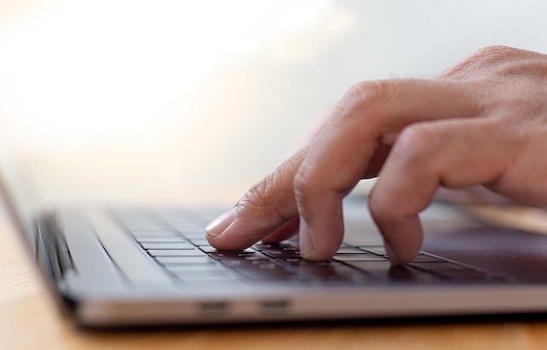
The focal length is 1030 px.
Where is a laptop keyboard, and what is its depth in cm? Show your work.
Position in the image: (277, 259)
Endpoints: (116, 221), (504, 280)
Apparent size = √((504 − 116)² + (280 − 221)²) = 392 px
Real size ≈ 12.8 cm
Distance = focal length × real size / apparent size = 1030 × 12.8 / 392 = 33.6 cm
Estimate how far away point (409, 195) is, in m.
0.326
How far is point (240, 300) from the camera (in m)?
0.276
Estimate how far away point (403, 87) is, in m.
0.338
